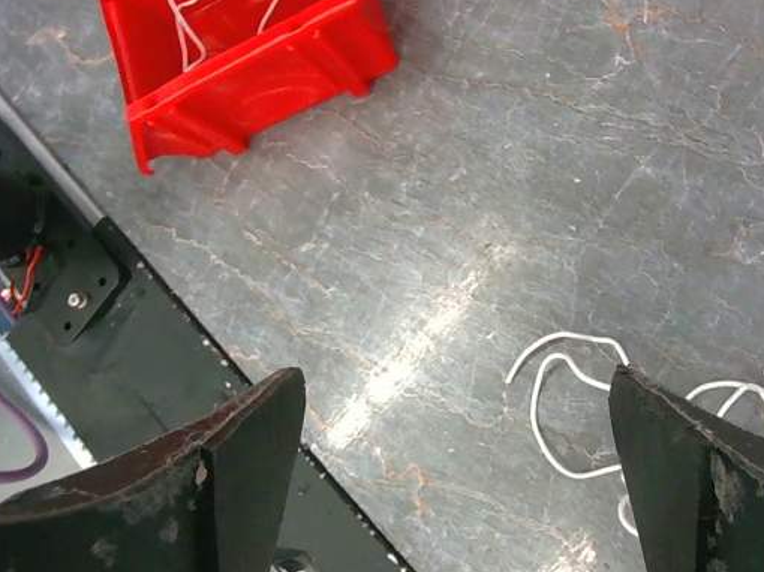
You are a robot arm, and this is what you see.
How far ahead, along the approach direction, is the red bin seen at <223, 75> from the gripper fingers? around 19.8 centimetres
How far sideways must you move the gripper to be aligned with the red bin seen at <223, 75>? left 11.5 centimetres
